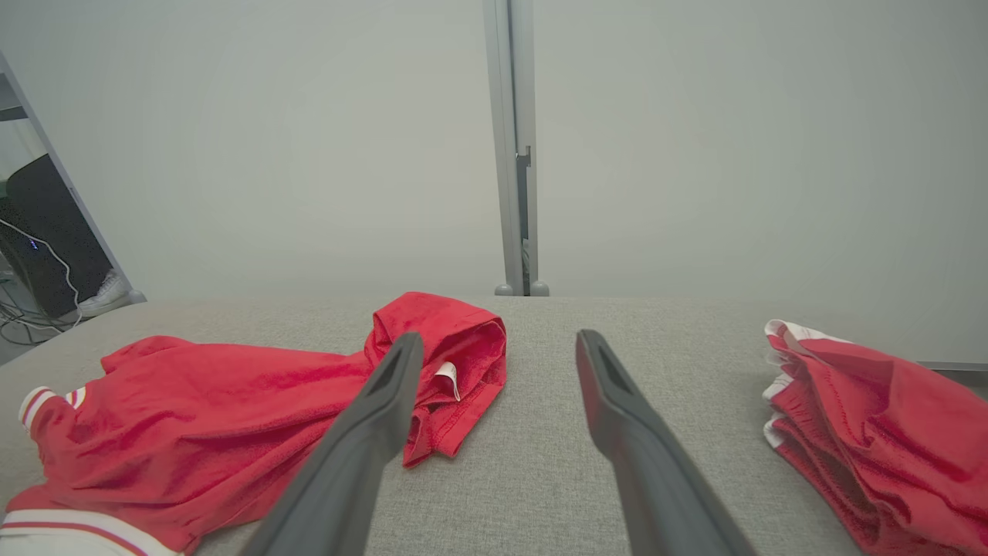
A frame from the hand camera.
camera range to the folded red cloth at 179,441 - 9 inches
